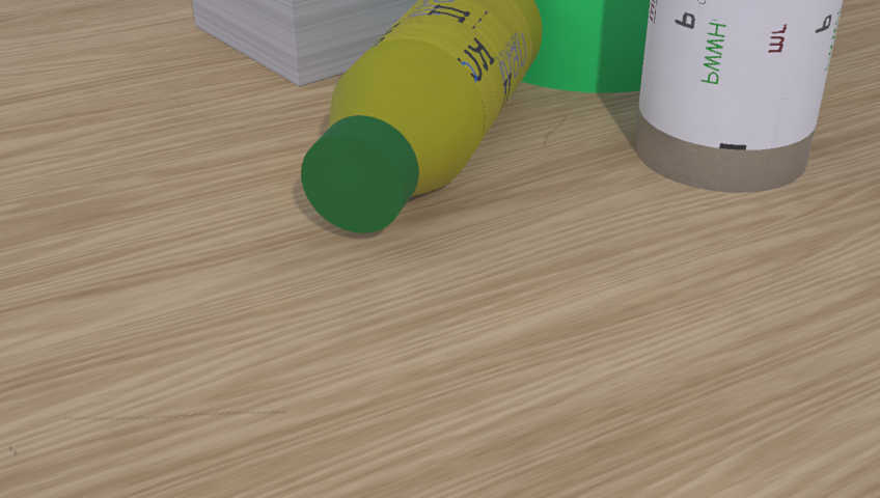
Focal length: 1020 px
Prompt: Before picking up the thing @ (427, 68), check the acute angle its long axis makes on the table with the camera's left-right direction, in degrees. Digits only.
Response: 72

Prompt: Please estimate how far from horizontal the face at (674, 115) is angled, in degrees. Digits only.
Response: 90

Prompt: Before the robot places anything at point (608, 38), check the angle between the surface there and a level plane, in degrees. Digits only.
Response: 90

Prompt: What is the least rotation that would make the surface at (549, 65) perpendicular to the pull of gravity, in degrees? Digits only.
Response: 90

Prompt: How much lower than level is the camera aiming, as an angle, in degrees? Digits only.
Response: 33

